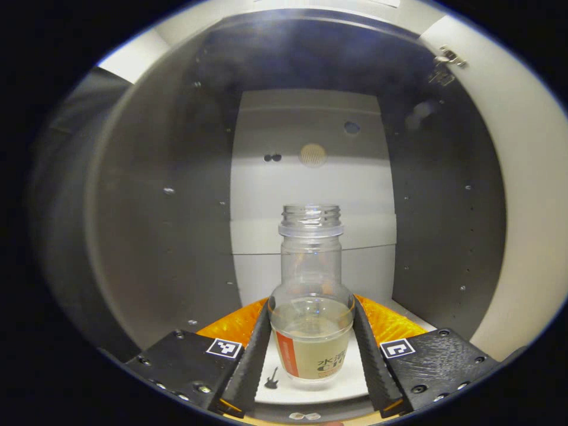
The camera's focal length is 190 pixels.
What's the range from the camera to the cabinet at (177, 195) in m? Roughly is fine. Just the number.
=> 0.18
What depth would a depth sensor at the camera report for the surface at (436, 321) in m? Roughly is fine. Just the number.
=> 0.18
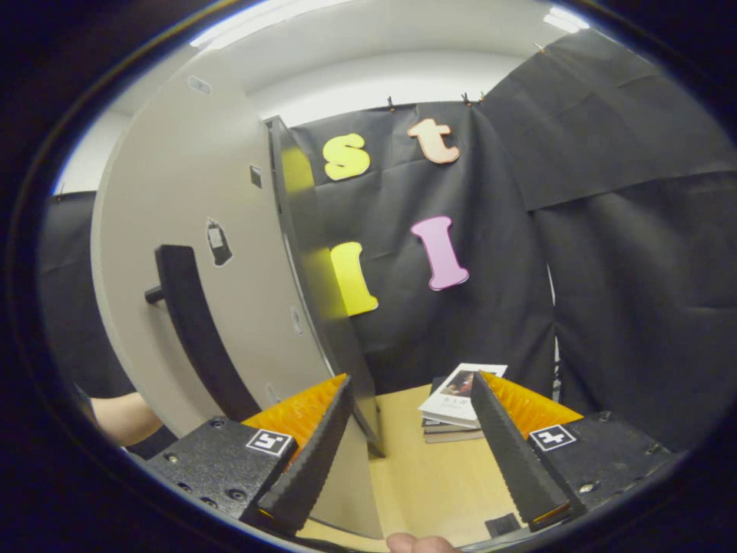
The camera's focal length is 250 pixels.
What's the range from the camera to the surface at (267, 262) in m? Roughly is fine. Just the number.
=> 0.32
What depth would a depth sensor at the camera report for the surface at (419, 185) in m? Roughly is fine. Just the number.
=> 0.94
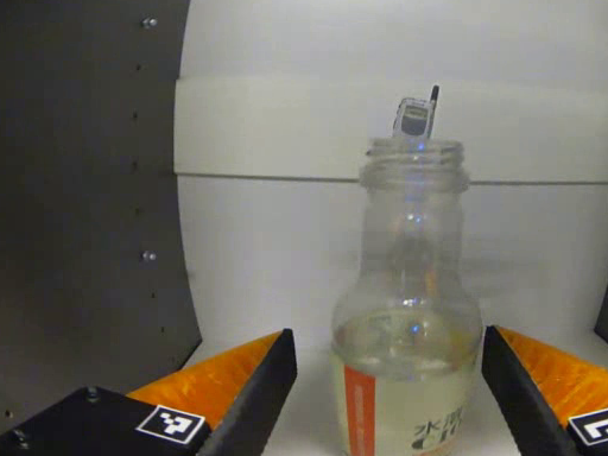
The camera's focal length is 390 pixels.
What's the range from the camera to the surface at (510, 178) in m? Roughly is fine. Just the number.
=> 0.22
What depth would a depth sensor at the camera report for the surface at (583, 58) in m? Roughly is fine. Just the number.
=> 0.19
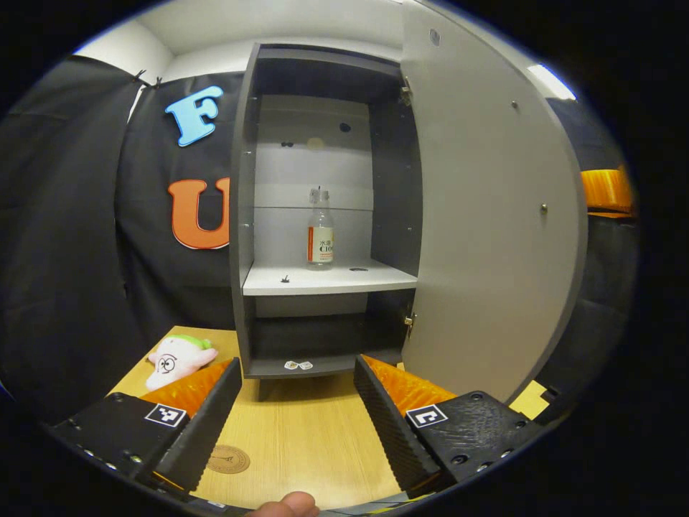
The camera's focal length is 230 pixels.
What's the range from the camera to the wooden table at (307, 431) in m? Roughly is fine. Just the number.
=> 0.33
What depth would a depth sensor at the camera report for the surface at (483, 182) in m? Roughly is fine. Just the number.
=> 0.28
